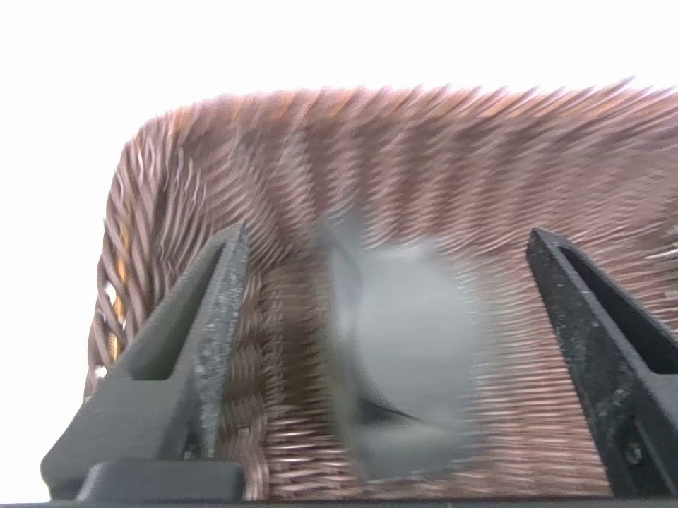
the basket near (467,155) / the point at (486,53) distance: 18.4cm
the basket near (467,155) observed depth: 19.5cm
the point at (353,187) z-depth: 21.0cm
